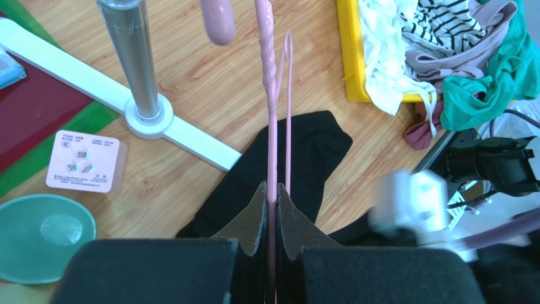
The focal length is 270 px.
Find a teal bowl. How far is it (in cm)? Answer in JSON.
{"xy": [47, 224], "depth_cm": 31.4}
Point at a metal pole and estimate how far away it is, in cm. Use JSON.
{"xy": [124, 26], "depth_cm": 14.6}
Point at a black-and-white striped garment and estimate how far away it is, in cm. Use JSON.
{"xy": [443, 32], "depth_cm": 48.6}
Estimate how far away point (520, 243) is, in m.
0.223
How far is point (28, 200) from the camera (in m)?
0.272
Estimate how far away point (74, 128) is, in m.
0.337
